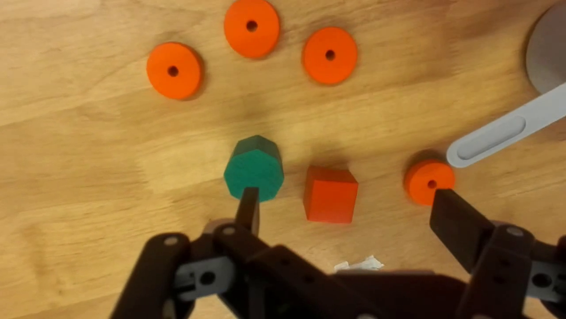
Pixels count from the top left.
Comparing how far the green block at (253, 171) and pixel (537, 162) are from the camera, the farther is pixel (537, 162).
The distance between the lens and pixel (40, 286) is 0.267 m.
Taking depth into account, the red block at (332, 201) and the green block at (253, 171) are 0.061 m apart.
